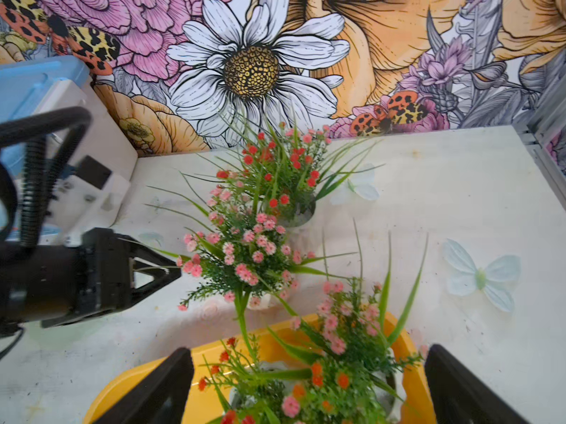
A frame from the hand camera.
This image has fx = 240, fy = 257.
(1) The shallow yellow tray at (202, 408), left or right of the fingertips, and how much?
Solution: About 13.1 cm left.
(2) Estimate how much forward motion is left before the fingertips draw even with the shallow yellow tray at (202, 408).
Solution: 10.5 cm.
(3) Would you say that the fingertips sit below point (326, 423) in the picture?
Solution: No.
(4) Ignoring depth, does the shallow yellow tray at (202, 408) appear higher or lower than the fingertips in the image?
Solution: In the image, the shallow yellow tray at (202, 408) appears lower than the fingertips.
